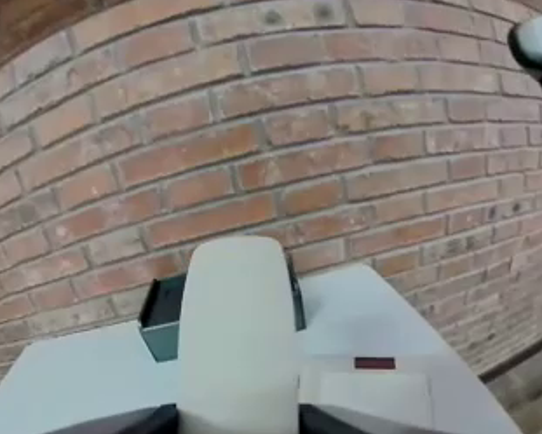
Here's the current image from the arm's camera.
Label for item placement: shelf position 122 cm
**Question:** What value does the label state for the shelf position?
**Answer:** The label states a shelf position of 122 cm.

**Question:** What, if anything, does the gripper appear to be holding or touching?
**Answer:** The gripper appears to have a long, smooth white object with a rounded end between its dark fingers.

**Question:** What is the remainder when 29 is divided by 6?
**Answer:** The remainder is 5.

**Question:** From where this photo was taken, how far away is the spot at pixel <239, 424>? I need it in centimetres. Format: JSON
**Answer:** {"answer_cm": 6.7}

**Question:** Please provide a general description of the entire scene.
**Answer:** A white tabletop stands before a reddish-brown brick wall, which looks curved through the wide-angle lens. A long white object with a rounded end fills the centre foreground, partly hiding a dark open box behind it. A flat white item and a small dark red piece are to the right, and part of a black and white object shows at the upper right edge.

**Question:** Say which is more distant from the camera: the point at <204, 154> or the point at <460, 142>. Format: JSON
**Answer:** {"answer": "point at <460, 142>"}

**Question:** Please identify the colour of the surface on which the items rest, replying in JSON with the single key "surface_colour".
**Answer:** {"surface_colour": "white"}

